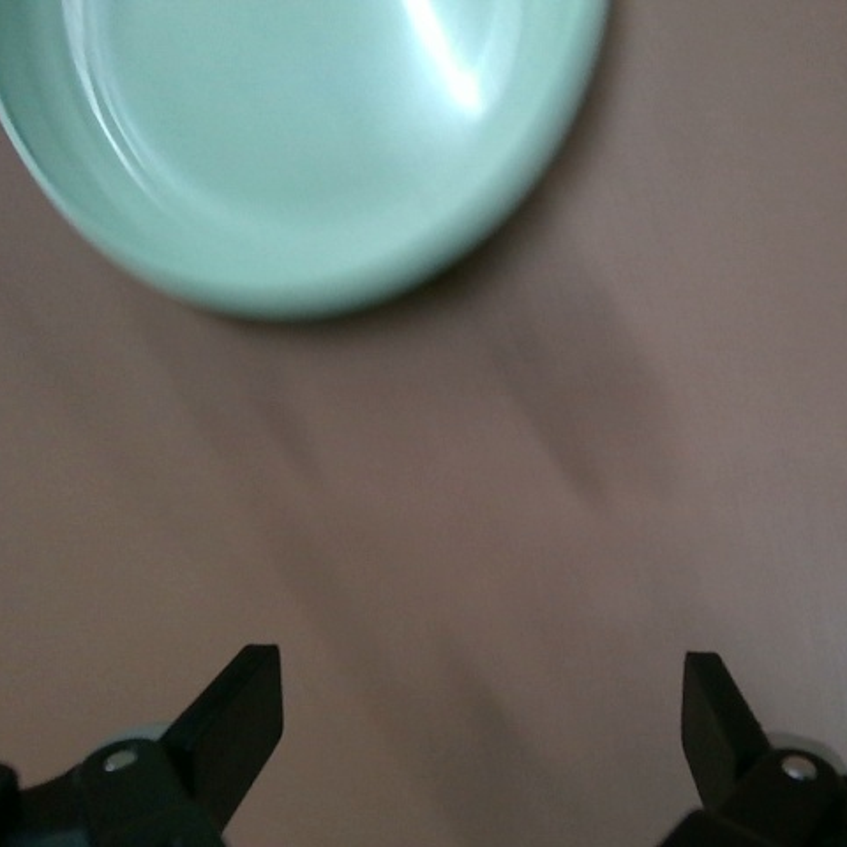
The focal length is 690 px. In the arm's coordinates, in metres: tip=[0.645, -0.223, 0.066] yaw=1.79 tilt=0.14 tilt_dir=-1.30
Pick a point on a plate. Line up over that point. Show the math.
Plate: at (292, 157)
Going straight down, the gripper lands at: (523, 595)
Offset right in the image ≈ -0.071 m
Offset up in the image ≈ 0.145 m
Image right, in the arm's axes = (cos(yaw), sin(yaw)) = (cos(1.79), sin(1.79)) = (-0.217, 0.976)
Image up, in the arm's axes = (-sin(yaw), cos(yaw)) = (-0.976, -0.217)
Move = offset right * image right + offset up * image up = -0.071 * (-0.217, 0.976) + 0.145 * (-0.976, -0.217) = (-0.126, -0.101) m
Target = tip + move = (0.645, -0.223) + (-0.126, -0.101) = (0.519, -0.324) m
Distance to move = sqrt((-0.126)^2 + (-0.101)^2) = 0.161 m
Lined up already (within 0.02 m)? 0.161 >= 0.02, so no
